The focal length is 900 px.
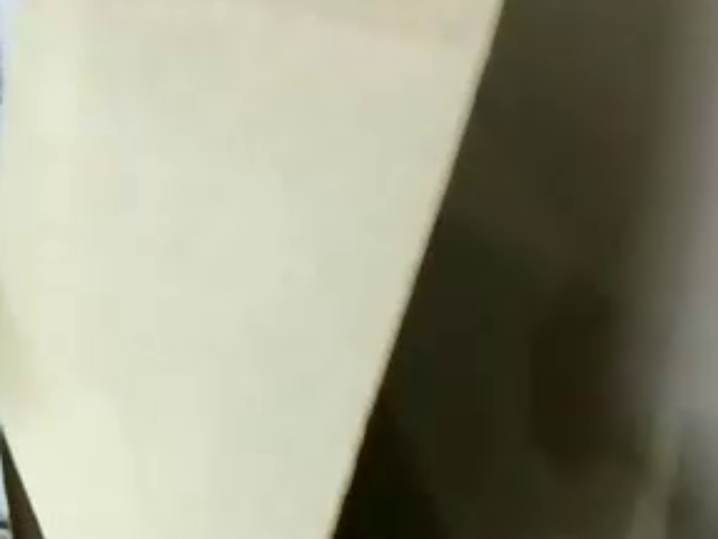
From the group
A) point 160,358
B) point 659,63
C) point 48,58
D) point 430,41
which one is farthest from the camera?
point 48,58

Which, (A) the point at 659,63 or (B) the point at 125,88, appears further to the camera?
(B) the point at 125,88

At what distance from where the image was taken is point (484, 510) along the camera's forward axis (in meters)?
0.208

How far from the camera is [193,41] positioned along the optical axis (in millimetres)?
155

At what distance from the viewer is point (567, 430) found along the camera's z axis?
178 millimetres

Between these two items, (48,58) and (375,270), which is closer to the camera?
(375,270)

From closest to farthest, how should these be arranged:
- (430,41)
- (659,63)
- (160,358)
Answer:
(430,41) → (659,63) → (160,358)

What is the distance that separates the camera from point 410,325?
0.227 metres

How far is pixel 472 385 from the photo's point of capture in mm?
206

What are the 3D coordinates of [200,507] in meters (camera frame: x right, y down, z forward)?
(-0.027, 0.041, 0.151)

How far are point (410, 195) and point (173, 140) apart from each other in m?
0.071

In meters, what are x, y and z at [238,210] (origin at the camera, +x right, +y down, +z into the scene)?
(-0.018, -0.009, 0.140)

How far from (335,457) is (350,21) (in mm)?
56

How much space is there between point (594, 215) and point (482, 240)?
0.118 ft

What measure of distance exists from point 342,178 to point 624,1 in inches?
2.69

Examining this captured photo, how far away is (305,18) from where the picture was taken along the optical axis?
4.89 inches

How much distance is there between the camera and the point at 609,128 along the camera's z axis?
0.158 m

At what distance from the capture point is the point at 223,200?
145 millimetres

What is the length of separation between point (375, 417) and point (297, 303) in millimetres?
130

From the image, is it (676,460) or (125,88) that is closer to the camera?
(676,460)

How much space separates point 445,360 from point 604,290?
0.196 ft

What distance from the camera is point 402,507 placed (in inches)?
9.54

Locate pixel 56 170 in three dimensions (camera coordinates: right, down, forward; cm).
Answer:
(-8.0, -2.8, 23.4)
